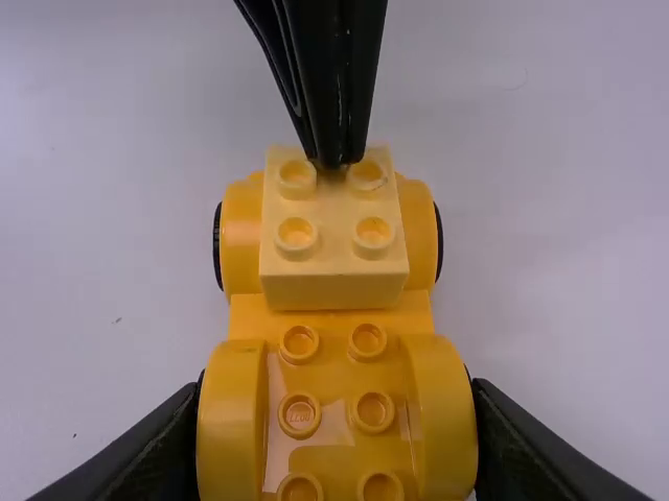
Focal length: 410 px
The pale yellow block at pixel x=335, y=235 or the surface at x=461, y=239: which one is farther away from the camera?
the surface at x=461, y=239
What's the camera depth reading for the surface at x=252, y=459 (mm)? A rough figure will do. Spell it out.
seventy-seven millimetres
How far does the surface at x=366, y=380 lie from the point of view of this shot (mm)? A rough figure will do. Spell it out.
ninety-two millimetres
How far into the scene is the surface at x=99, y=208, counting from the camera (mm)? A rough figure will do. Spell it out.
one hundred forty-one millimetres
